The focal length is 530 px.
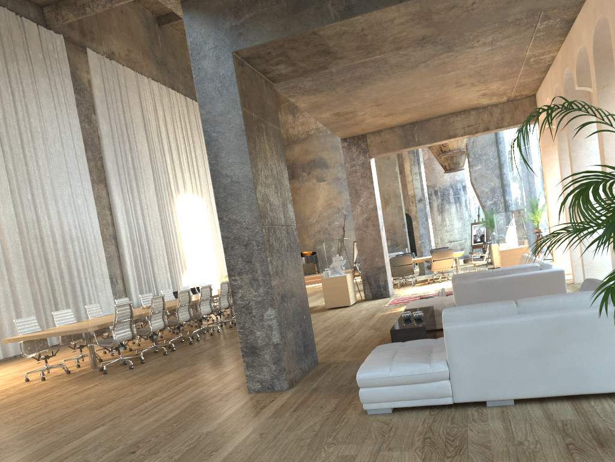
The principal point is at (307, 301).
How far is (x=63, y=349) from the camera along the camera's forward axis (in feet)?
42.2

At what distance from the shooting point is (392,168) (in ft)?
62.1

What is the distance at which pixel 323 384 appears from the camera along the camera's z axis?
523cm

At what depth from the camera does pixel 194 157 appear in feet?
72.5

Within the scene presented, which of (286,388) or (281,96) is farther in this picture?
(281,96)

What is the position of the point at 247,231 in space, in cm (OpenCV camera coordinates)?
(-59, -69, 514)

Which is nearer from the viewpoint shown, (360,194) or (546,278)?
(546,278)

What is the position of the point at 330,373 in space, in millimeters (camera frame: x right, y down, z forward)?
(241, 758, 5659)

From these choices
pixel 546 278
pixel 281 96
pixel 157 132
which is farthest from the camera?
pixel 281 96

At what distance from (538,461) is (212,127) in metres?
4.04

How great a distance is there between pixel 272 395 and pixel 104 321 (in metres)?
4.54

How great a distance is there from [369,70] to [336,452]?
6345 millimetres

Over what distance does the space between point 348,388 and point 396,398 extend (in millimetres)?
993

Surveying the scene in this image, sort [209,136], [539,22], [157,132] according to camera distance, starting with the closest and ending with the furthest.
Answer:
[209,136] < [539,22] < [157,132]

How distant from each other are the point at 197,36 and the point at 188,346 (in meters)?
5.76

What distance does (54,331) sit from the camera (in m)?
8.09

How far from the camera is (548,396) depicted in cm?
366

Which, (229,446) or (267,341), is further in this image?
(267,341)

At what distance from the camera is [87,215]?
1536 cm

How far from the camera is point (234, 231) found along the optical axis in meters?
5.18

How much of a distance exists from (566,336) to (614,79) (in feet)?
15.4

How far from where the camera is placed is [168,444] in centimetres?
411

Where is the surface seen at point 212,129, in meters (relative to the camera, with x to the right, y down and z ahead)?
(-0.92, -1.68, 5.11)
